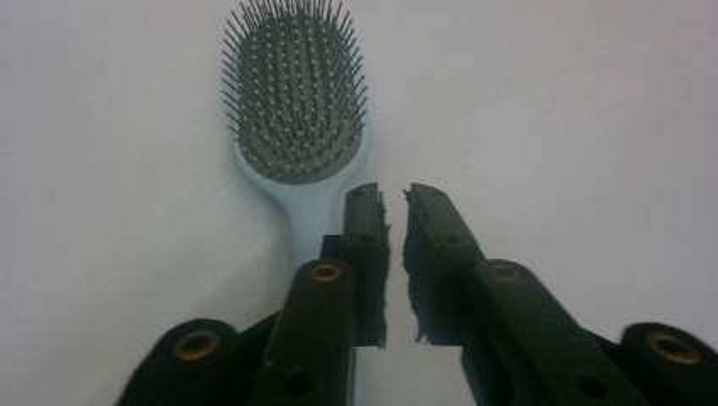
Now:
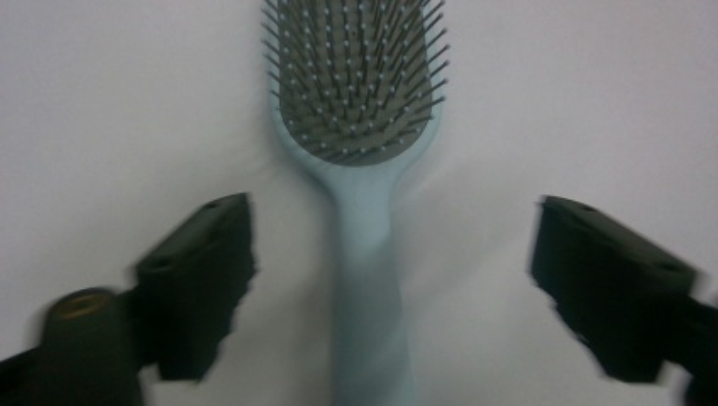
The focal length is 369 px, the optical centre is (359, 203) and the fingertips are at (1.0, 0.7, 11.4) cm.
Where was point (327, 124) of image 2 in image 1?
[276, 152]
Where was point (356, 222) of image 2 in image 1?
[304, 229]
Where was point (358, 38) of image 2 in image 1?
[295, 83]
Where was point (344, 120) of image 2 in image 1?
[290, 148]
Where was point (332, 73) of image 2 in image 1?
[276, 110]
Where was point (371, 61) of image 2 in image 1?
[306, 100]
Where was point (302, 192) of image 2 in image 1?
[261, 214]
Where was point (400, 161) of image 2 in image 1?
[338, 178]
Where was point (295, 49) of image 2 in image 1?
[247, 95]
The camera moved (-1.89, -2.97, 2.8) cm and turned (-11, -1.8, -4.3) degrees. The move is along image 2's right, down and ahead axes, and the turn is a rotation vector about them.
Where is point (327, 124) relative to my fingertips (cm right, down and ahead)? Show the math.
Same point in image 1: (276, 152)
Lens distortion: small
Corrected for the turn = (276, 152) rotated by (11, 1.8, 4.3) degrees = (291, 71)
Shift in y = 71 - 124 = -53 px
Pixels from centre = 71 - 203 = -132 px
Depth = (focal length · move down - pixels from centre · move ahead) / shift = (369 · (-2.97) - (-132) · 2.8) / (-53) = (-1095.93 - (-369.6)) / (-53) = -726.33 / (-53) = 13.7 cm
Right of the camera = (x - centre x) · depth / focal length = (327 - 359) · 13.7 / 369 = -1.2 cm
Down from the camera = (y - centre y) · depth / focal length = (124 - 203) · 13.7 / 369 = -2.9 cm
Offset = (right, down, depth) - fingertips = (-1.2, -2.9, 13.7) - (1.0, 0.7, 11.4) = (-2.2, -3.6, 2.3) cm
If I closed now, would that point be between the fingertips? no
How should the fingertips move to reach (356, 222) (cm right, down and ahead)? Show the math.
Same point in image 1: (304, 229)
Lens distortion: small
Corrected for the turn = (304, 229) rotated by (11, 1.8, 4.3) degrees = (316, 154)
Shift in y = 154 - 222 = -68 px
Pixels from centre = 154 - 203 = -49 px
Depth = (focal length · move down - pixels from centre · move ahead) / shift = (369 · (-2.97) - (-49) · 2.8) / (-68) = (-1095.93 - (-137.2)) / (-68) = -958.73 / (-68) = 14.1 cm
Right of the camera = (x - centre x) · depth / focal length = (356 - 359) · 14.1 / 369 = -0.1 cm
Down from the camera = (y - centre y) · depth / focal length = (222 - 203) · 14.1 / 369 = 0.7 cm
Offset = (right, down, depth) - fingertips = (-0.1, 0.7, 14.1) - (1.0, 0.7, 11.4) = (-1.1, 0.0, 2.7) cm
If I closed now, would that point be between the fingertips? no
